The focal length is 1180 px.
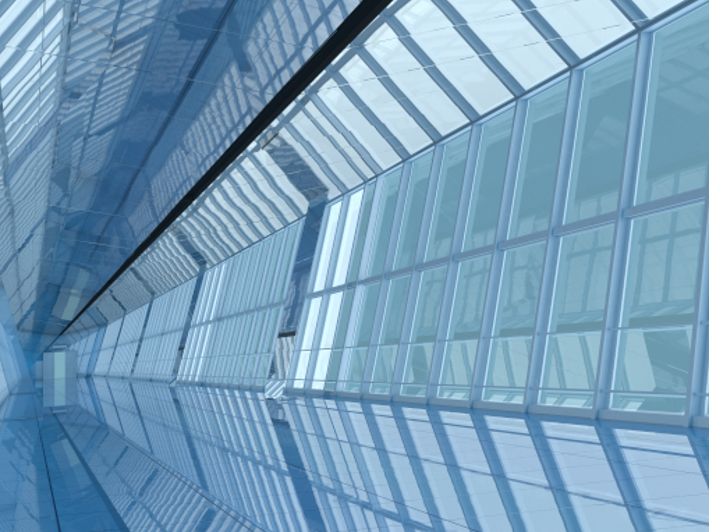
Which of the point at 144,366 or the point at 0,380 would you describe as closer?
the point at 0,380

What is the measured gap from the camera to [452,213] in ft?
127

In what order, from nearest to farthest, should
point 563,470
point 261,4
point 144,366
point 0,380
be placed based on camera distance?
1. point 563,470
2. point 261,4
3. point 0,380
4. point 144,366

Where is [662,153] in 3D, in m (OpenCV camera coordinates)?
(10.18, -3.73, 39.74)

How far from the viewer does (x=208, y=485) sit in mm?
9571

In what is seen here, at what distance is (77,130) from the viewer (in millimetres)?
15858

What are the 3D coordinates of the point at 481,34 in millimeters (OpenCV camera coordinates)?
(1310, -2339, 11961)

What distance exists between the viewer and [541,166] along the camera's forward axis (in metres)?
38.4

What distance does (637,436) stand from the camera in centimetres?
1141

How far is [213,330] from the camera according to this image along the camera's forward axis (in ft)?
148

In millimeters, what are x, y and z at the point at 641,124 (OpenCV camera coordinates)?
(3481, -1708, 14474)

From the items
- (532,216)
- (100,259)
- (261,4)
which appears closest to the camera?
(261,4)

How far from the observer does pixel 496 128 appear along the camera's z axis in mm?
39770

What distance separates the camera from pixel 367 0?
31.8 ft

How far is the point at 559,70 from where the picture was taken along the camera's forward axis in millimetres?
16457

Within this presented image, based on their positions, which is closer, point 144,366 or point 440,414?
point 440,414

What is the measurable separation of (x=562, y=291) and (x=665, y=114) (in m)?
8.47

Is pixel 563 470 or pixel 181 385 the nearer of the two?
pixel 563 470

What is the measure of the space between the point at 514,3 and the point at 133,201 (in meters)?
12.4

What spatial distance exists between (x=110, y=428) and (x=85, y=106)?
617 centimetres

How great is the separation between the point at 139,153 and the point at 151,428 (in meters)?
3.97

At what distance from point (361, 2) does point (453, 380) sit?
26.9m

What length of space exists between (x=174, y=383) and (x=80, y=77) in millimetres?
32196
